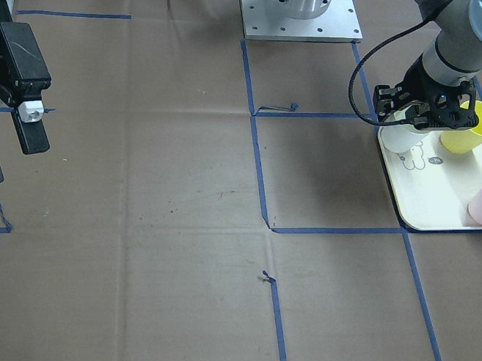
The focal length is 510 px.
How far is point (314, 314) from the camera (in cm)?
80.0
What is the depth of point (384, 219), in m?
0.883
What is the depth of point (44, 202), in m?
0.869
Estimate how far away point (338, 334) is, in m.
0.784
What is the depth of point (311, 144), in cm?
95.2
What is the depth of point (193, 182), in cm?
90.5
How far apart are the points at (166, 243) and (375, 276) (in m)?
0.344
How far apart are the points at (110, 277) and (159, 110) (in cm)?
33.6
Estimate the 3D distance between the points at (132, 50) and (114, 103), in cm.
13.6
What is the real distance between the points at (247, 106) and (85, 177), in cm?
33.9
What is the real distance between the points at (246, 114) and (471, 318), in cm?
50.1
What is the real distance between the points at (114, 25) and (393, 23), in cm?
60.9
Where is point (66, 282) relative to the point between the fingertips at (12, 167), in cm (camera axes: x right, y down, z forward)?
-2.2, 18.9, 35.7
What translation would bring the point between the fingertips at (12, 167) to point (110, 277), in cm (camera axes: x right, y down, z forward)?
4.6, 18.4, 36.3
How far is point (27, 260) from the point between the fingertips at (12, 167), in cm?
41.7
